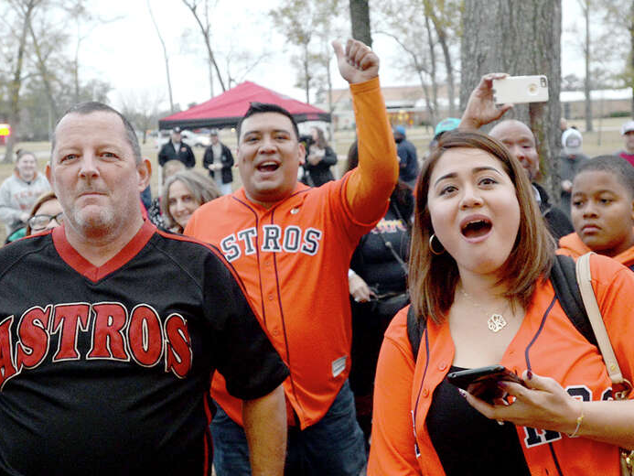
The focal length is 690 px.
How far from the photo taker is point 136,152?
7.92ft

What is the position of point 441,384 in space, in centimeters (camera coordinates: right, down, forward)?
(34, 40, 190)

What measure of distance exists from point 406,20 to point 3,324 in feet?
84.5

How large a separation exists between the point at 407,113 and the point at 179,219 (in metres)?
68.1

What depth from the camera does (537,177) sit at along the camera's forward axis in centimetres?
442

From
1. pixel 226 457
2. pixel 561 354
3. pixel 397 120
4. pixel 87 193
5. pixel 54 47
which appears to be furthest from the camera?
pixel 397 120

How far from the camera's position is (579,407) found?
64.0 inches

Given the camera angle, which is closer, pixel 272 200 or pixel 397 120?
pixel 272 200

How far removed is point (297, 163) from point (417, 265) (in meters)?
1.42

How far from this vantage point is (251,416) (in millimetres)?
2337

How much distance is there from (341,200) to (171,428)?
146 cm

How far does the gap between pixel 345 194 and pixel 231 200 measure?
0.64 meters

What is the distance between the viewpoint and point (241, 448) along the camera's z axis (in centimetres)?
315

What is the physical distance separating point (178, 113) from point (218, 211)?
13656mm

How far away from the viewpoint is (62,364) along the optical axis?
209 centimetres

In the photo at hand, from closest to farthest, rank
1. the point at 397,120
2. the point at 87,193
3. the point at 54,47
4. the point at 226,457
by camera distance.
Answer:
the point at 87,193 < the point at 226,457 < the point at 54,47 < the point at 397,120

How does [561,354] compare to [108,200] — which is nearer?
[561,354]

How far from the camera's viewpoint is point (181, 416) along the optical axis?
84.4 inches

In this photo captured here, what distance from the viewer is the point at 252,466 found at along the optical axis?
7.71 feet

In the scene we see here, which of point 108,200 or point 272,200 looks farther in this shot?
point 272,200

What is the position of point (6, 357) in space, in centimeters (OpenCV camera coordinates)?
(-95, 36, 213)

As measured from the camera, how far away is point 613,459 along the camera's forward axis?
1731mm

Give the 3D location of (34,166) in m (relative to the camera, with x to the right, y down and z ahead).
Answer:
(-3.88, -0.99, 9.56)
